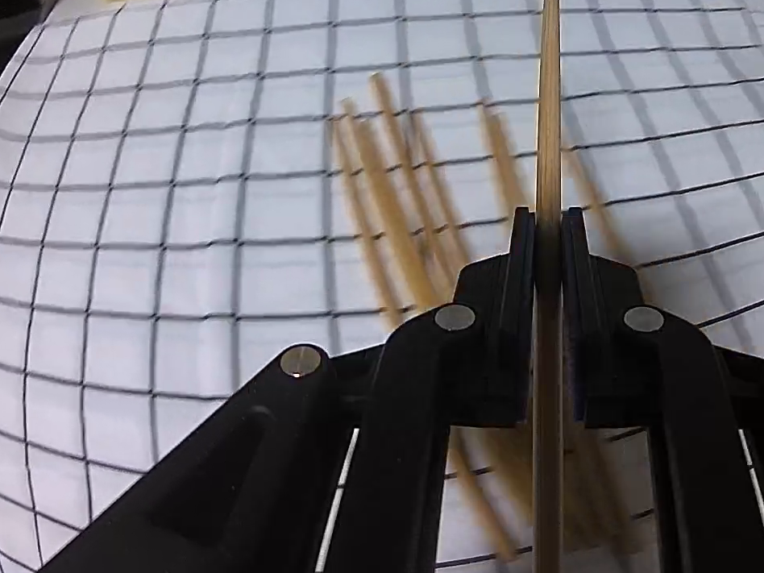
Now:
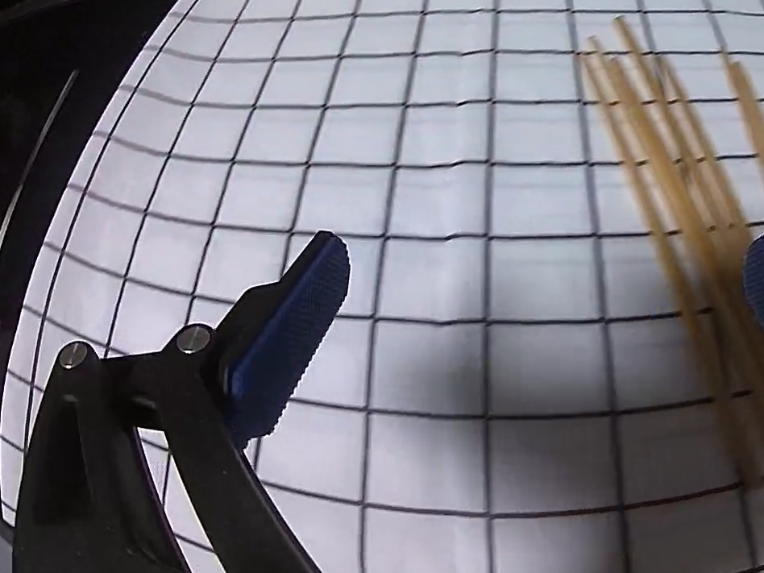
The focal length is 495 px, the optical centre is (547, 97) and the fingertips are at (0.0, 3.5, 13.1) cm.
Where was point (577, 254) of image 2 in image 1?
[314, 333]
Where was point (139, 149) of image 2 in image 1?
out of view
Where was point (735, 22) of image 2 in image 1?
[504, 68]
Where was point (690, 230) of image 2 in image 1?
[424, 305]
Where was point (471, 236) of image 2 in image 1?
[221, 316]
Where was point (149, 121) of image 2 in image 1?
out of view
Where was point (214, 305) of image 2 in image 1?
[43, 382]
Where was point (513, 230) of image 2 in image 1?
[258, 310]
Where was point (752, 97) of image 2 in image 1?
[508, 153]
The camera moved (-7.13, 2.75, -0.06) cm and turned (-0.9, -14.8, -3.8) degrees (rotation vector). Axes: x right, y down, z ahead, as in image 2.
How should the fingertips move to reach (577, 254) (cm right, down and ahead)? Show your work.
Same point in image 1: (314, 333)
Lens distortion: too large to triangulate
Estimated depth ≈ 20.5 cm
Right of the camera ≈ 1.3 cm
Down from the camera ≈ 6.7 cm
Offset = (right, down, depth) − fingertips = (1.3, 6.7, 20.5) − (0.0, 3.5, 13.1) = (1.3, 3.2, 7.4) cm
If I closed now, would that point be between the fingertips? no
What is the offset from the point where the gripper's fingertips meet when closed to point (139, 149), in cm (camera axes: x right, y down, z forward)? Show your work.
Same point in image 1: out of view, so can't triangulate
Estimated depth ≈ 21.8 cm
Right of the camera ≈ -24.2 cm
Down from the camera ≈ 3.1 cm
Offset = (right, down, depth) − fingertips = (-24.2, 3.1, 21.8) − (0.0, 3.5, 13.1) = (-24.2, -0.4, 8.7) cm
If I closed now, would that point be between the fingertips? no
